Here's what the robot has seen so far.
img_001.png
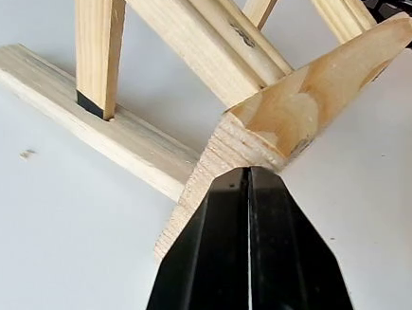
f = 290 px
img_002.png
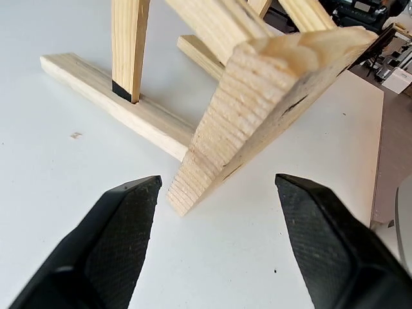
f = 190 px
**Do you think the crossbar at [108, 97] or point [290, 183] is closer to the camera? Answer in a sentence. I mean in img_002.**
Between the crossbar at [108, 97] and point [290, 183], the one closer to the camera is point [290, 183].

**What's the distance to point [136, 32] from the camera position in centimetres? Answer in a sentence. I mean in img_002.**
From where the picture was taken, point [136, 32] is about 15.8 cm away.

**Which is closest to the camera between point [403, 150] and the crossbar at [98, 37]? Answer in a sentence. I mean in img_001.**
Between point [403, 150] and the crossbar at [98, 37], the one closer to the camera is the crossbar at [98, 37].

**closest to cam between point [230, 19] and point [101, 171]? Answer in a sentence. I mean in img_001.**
Looking at point [230, 19] and point [101, 171], what sits nearer the lens is point [230, 19].

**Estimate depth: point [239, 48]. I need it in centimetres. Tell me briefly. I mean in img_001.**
The range from the camera to point [239, 48] is 11.8 cm.

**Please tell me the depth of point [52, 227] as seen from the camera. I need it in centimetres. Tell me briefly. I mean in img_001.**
Point [52, 227] sits 18.6 cm from the camera.

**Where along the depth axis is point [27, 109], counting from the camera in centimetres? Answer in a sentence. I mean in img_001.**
From the look of it, point [27, 109] is 23.4 cm from the camera.

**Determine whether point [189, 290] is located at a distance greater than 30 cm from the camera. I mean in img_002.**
No

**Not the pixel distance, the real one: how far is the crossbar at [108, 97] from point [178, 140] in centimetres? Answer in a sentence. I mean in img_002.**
A straight line from the crossbar at [108, 97] to point [178, 140] would be 8.6 cm long.

